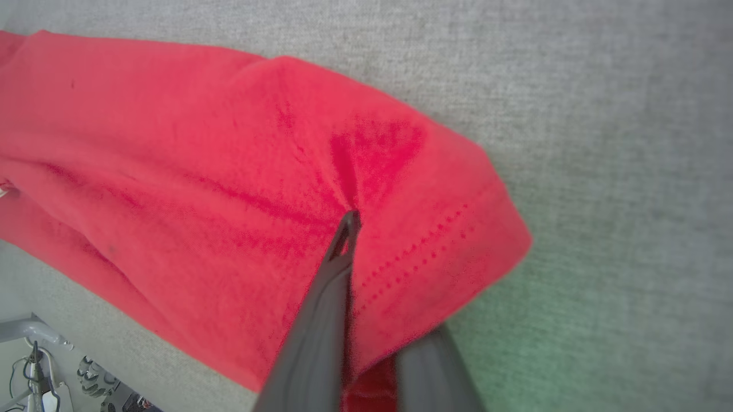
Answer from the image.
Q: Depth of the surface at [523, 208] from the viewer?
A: The camera sees the surface at [523, 208] at a depth of 8.2 cm.
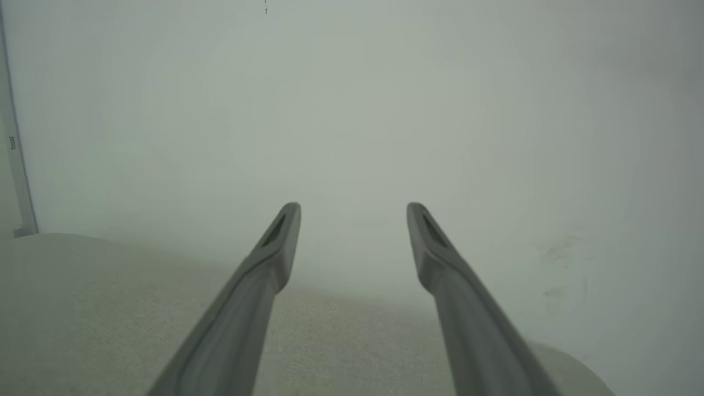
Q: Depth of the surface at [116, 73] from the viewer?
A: The camera sees the surface at [116, 73] at a depth of 63.8 cm.
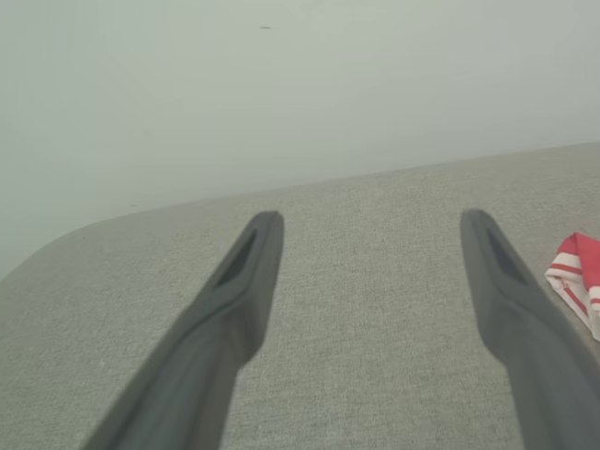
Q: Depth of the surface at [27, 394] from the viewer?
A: The camera sees the surface at [27, 394] at a depth of 33.7 cm.
